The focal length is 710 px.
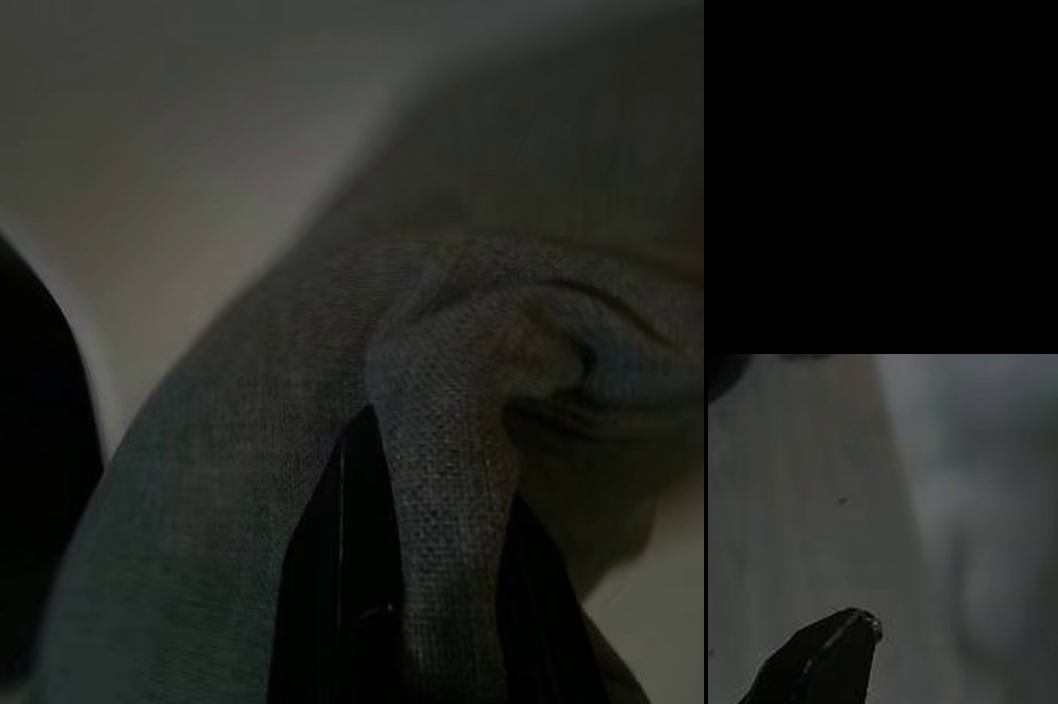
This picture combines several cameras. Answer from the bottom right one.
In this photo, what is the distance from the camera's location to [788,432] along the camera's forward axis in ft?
2.361

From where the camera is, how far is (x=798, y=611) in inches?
26.49

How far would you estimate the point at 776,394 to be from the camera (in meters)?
0.730

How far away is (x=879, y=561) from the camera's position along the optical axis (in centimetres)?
68.2

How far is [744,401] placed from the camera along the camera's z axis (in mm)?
729

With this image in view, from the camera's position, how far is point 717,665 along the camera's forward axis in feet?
2.166

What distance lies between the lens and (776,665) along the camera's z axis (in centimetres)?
9.5

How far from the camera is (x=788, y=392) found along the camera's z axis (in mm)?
731
